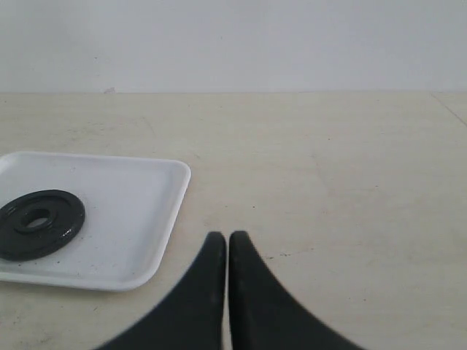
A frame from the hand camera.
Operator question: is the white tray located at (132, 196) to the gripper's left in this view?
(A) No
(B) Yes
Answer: B
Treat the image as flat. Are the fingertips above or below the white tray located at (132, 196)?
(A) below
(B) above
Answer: A
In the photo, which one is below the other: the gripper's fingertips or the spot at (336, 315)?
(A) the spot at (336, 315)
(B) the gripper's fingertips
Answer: A
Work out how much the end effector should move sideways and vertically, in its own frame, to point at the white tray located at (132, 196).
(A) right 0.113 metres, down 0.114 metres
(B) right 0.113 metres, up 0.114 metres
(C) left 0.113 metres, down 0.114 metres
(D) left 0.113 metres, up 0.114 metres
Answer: C
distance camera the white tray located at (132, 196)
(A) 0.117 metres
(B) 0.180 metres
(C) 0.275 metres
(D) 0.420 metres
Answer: D
